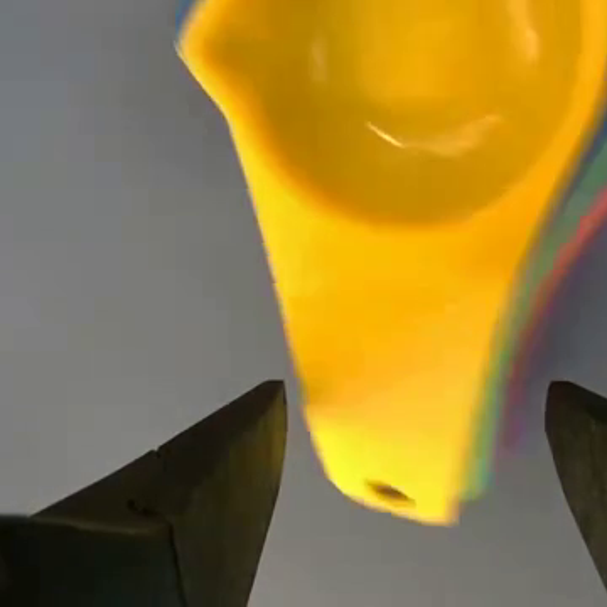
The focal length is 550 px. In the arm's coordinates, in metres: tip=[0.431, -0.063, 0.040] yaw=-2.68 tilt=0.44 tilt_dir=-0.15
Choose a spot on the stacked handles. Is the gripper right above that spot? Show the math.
Stacked handles: pixel (398, 405)
Where the gripper would land: (432, 392)
Offset right in the image ≈ -0.007 m
Offset up in the image ≈ -0.003 m
Image right, in the arm's axes = (cos(yaw), sin(yaw)) = (cos(-2.68), sin(-2.68)) = (-0.895, -0.445)
Image up, in the arm's axes = (-sin(yaw), cos(yaw)) = (0.445, -0.895)
Move = offset right × image right + offset up × image up = -0.007 × (-0.895, -0.445) + (-0.003) × (0.445, -0.895) = (0.005, 0.006) m
Target = tip + move = (0.431, -0.063) + (0.005, 0.006) = (0.436, -0.057) m
Distance to move = √(0.005² + 0.006²) = 0.008 m
Lined up (within 0.02 m)? 0.008 < 0.02, so yes
